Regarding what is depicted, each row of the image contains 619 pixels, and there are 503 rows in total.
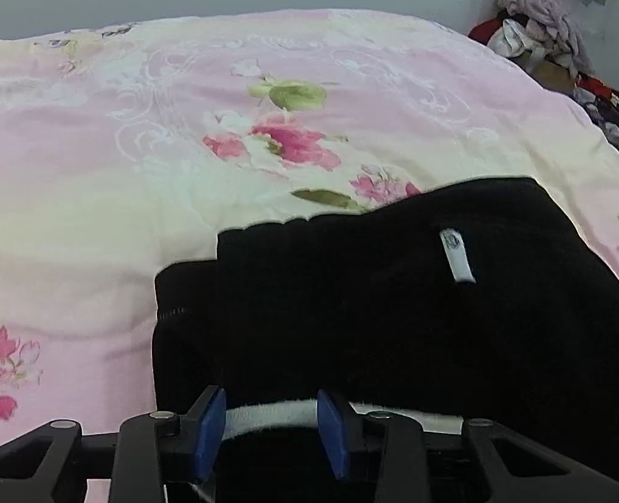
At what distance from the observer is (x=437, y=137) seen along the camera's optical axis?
0.42 metres

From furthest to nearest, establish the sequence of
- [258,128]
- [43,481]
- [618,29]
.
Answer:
[618,29] → [258,128] → [43,481]

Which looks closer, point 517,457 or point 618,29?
point 517,457

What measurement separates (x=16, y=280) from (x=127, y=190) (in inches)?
4.41

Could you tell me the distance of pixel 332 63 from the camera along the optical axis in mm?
504

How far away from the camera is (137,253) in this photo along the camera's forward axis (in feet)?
0.96

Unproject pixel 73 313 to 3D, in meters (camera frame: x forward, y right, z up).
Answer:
(0.260, -0.148, -0.038)

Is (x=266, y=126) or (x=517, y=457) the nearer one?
(x=517, y=457)

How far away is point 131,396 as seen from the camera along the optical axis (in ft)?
0.77

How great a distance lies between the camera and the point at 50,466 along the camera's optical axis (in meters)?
0.07

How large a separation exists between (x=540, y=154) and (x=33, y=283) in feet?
1.51

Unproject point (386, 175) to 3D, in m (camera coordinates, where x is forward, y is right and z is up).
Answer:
(0.372, 0.064, 0.063)

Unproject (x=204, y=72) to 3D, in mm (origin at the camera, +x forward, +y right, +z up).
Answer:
(470, -112, 199)

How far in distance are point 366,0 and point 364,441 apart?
175.1 centimetres

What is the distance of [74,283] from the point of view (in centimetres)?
27.3

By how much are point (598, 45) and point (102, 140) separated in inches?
97.53

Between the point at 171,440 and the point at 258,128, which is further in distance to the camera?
the point at 258,128

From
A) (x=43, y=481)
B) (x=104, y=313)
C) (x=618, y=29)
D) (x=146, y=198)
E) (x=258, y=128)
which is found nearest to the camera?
(x=43, y=481)

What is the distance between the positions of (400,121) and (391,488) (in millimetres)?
405

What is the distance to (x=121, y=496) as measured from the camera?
0.208ft

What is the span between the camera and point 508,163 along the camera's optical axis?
40.6cm

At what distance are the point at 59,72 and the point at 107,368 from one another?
402mm

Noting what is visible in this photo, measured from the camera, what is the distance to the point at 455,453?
8.8cm
